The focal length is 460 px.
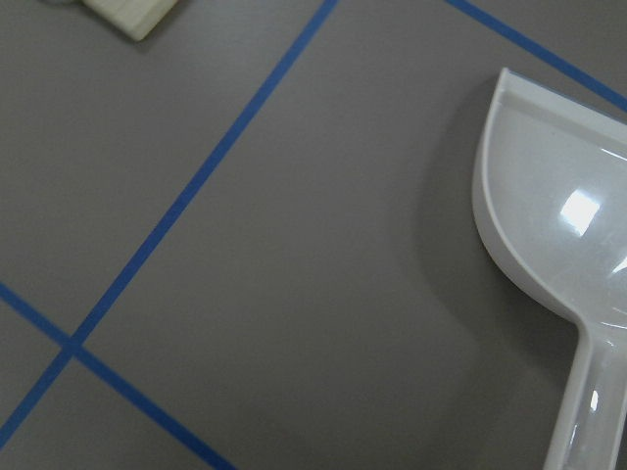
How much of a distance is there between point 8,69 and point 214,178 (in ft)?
0.650

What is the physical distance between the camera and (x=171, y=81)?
36.4cm

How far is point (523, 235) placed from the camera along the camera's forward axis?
0.334 metres

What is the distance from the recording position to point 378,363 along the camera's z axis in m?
0.328

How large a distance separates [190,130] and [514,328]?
11.22 inches

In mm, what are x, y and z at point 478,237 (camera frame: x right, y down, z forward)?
(122, 0, 338)

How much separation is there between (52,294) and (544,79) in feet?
1.350

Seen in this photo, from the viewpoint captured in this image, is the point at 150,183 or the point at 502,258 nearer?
the point at 502,258

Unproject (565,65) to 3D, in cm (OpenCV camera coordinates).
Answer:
(19.6, -13.5, 35.4)

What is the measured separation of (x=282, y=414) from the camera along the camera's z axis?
326 millimetres

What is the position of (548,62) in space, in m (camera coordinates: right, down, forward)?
(0.183, -0.137, 0.354)

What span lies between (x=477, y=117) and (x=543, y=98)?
0.170ft

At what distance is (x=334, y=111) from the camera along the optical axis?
1.165ft

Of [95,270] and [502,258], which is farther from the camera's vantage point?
[95,270]

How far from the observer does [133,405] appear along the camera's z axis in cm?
33.1

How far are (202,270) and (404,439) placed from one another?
189 mm

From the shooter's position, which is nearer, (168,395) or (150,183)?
(168,395)

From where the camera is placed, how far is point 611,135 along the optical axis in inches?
13.57

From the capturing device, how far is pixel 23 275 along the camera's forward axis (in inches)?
13.70

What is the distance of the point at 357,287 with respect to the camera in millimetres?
336

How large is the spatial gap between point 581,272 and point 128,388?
0.340 metres
